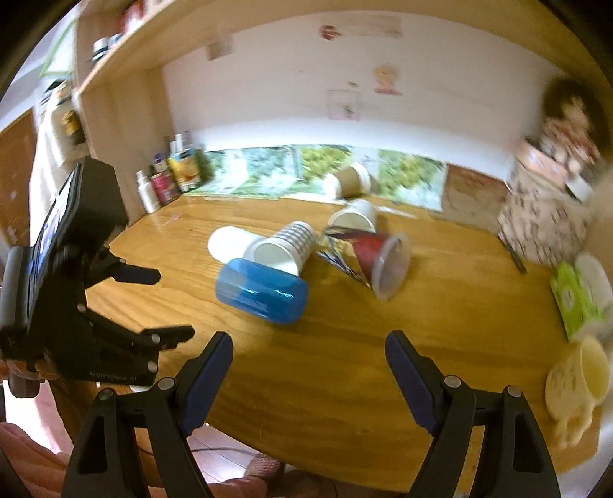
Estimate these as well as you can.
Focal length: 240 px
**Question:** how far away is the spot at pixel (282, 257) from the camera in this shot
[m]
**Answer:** 0.300 m, roughly.

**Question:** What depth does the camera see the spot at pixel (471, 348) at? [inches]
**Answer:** Somewhere near 9.2 in.

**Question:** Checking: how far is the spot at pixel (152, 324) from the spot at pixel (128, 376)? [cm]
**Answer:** Somewhere around 23.2 cm.

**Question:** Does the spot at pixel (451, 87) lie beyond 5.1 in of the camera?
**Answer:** yes

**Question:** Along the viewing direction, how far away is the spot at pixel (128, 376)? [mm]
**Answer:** Depth: 99 mm.

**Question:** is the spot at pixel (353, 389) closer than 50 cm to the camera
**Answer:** yes

